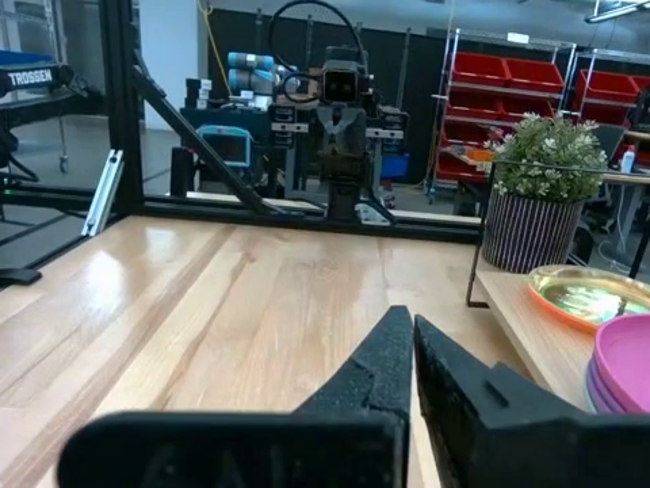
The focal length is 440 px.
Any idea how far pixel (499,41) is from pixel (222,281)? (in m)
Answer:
3.735
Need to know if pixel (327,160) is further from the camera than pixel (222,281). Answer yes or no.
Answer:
Yes.
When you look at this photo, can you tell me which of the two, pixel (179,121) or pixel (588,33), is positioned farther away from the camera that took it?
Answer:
pixel (588,33)
